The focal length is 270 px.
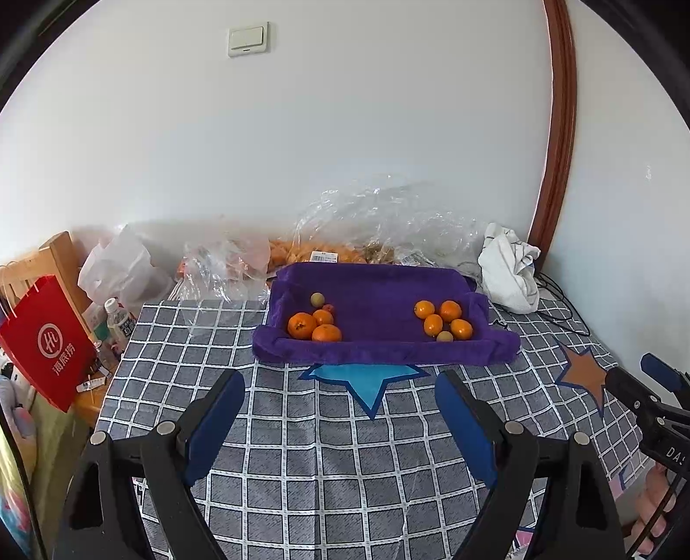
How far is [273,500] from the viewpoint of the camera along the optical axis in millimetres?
192

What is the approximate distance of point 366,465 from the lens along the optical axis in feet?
0.775

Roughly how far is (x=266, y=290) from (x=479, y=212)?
569 millimetres

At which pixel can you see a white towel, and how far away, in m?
(510,268), 0.469 m

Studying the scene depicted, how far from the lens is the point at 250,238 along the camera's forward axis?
0.537 meters

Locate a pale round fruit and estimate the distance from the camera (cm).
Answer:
(317, 298), 44.5 cm

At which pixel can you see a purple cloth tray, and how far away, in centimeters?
(379, 353), 34.9 centimeters

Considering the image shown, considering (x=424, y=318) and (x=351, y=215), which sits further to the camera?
(x=351, y=215)

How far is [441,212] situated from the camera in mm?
553

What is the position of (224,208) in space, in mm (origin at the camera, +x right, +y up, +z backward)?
(-281, 174, -572)

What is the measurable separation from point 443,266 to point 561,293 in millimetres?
392

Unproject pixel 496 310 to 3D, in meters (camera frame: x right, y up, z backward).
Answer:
(0.295, -0.055, -0.460)

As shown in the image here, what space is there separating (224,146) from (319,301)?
0.407 metres

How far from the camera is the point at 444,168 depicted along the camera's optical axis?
22.54 inches

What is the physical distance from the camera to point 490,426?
0.068 metres

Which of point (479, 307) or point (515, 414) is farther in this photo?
point (479, 307)

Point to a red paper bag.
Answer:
(44, 342)

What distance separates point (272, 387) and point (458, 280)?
0.393 m

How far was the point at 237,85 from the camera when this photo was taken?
0.426m

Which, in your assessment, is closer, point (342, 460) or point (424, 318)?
point (342, 460)

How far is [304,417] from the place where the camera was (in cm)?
28.3

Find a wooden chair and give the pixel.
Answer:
[48, 259]
